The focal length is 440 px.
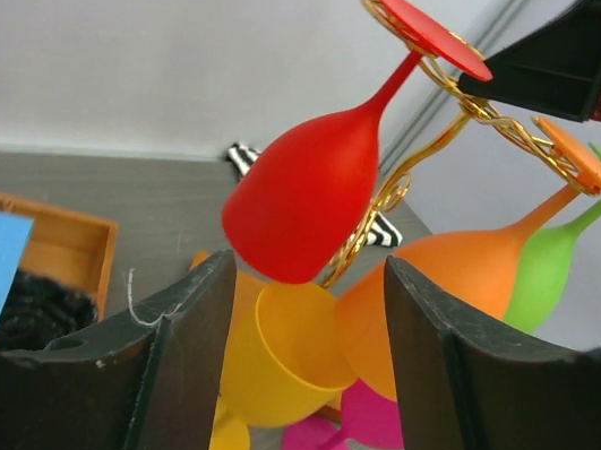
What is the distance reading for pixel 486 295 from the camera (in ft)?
0.76

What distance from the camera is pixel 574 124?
755 mm

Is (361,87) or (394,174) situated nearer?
(394,174)

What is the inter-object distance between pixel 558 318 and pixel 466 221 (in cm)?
24.6

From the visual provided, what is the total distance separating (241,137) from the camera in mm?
707

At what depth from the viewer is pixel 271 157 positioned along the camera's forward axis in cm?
26.1

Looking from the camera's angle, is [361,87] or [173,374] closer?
[173,374]

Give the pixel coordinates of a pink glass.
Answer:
(388, 421)

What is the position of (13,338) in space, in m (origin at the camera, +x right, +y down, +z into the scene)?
(-0.204, 0.081, 0.320)

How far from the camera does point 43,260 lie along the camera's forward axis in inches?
15.97

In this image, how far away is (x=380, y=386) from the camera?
0.24 m

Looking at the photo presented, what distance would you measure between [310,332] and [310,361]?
0.066 feet

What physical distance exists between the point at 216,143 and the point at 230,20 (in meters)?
0.20

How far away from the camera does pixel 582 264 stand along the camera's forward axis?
2.500 feet

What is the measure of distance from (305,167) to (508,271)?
0.12 metres

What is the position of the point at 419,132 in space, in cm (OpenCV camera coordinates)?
(26.0, -20.2, 95.6)

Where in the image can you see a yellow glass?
[282, 358]

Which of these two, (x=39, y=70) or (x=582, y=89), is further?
(x=39, y=70)

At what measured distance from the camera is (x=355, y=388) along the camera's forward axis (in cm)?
33.5
